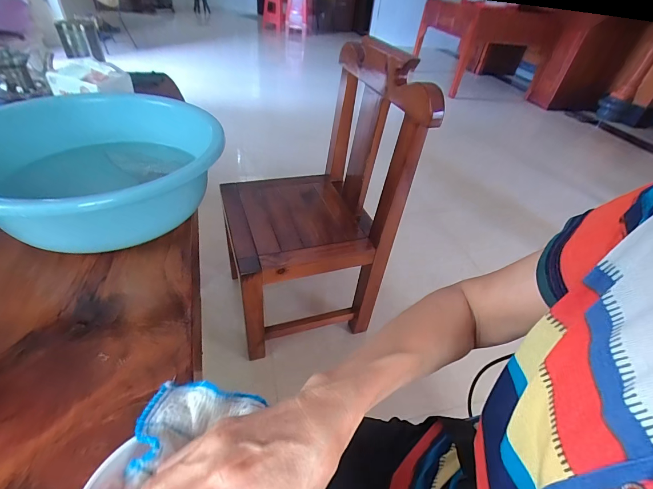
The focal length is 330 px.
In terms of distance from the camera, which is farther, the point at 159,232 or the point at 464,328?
the point at 159,232

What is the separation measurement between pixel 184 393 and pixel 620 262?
33.1 cm

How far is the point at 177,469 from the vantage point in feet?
0.616

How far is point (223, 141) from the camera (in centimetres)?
49.6

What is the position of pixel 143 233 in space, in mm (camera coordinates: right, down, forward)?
(-231, -14, 415)

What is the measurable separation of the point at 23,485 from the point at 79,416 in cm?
5.1

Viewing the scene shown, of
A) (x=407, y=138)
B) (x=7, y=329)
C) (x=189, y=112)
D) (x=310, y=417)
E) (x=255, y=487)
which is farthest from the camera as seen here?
(x=407, y=138)

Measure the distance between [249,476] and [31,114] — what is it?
62.8 cm

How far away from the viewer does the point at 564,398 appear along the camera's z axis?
21.2 centimetres

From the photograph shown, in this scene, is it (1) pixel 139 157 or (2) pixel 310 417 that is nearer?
(2) pixel 310 417

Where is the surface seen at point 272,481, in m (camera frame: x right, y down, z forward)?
(-0.030, 0.130, 0.179)

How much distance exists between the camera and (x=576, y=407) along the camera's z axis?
20.1 centimetres

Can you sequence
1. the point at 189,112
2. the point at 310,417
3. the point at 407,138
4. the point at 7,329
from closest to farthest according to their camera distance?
the point at 310,417
the point at 7,329
the point at 189,112
the point at 407,138

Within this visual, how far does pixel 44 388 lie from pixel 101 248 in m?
0.168

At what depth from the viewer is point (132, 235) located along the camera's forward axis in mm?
406

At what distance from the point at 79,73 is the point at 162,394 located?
0.759m

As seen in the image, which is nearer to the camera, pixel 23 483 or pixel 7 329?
pixel 23 483

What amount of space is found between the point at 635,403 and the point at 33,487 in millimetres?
391

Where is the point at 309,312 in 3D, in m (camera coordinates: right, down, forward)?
(-0.071, 0.288, 1.392)

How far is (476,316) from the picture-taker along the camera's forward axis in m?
0.335

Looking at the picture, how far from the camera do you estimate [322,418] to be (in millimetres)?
207

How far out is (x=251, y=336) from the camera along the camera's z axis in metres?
0.989

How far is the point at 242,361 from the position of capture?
1073mm
